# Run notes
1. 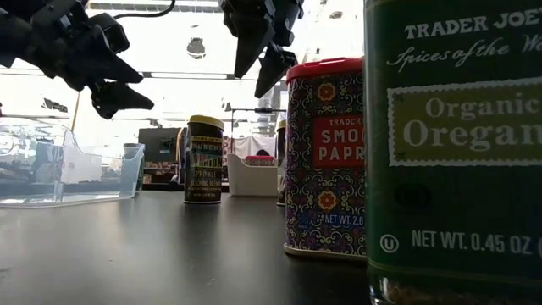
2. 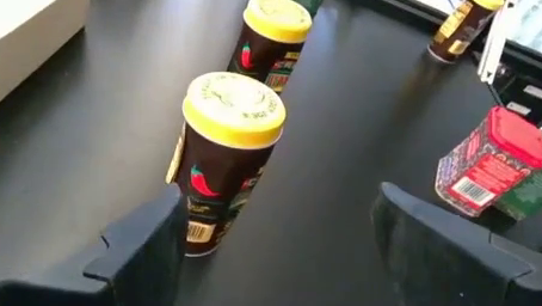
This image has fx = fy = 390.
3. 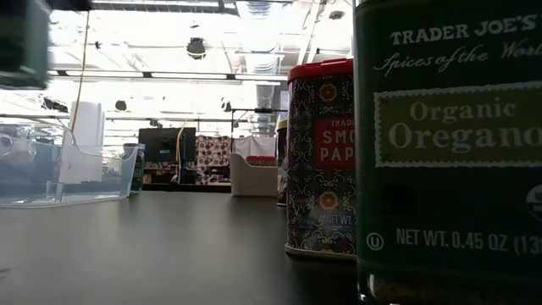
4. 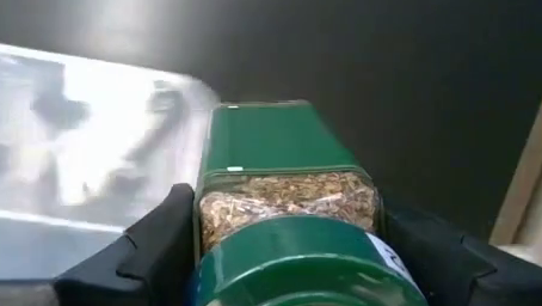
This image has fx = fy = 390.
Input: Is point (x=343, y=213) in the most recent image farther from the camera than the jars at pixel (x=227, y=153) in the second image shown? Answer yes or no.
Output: no
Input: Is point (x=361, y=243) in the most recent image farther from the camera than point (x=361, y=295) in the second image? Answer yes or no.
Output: no
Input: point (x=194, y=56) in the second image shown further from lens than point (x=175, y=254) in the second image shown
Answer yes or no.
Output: yes
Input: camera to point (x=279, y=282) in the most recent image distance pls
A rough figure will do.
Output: 7 centimeters
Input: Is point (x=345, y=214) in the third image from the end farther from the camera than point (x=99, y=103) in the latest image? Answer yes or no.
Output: yes
